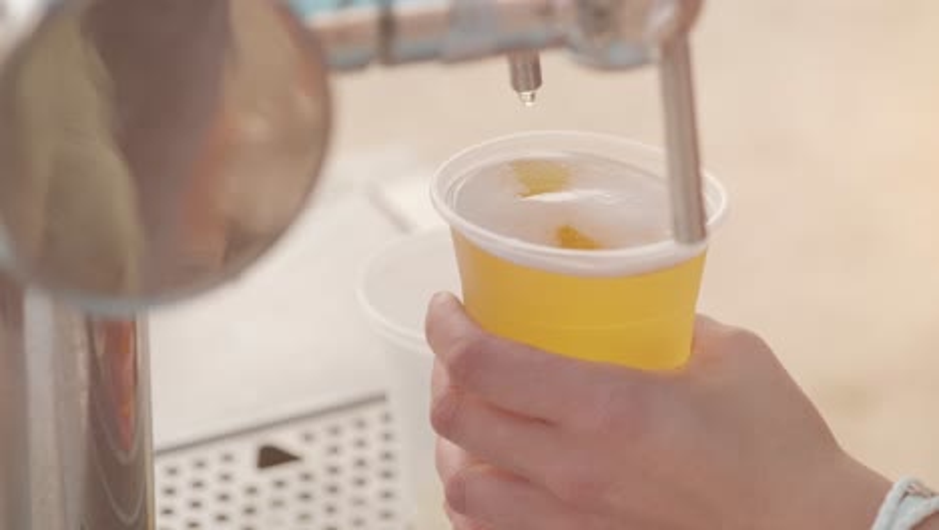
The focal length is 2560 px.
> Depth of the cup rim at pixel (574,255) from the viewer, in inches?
31 inches, roughly.
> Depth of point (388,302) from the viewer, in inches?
41 inches, roughly.
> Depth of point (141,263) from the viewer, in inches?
26 inches, roughly.
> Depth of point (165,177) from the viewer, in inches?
26 inches, roughly.
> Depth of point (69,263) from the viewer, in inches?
26 inches, roughly.
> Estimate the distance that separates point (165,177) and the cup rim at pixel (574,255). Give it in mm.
approx 177 millimetres
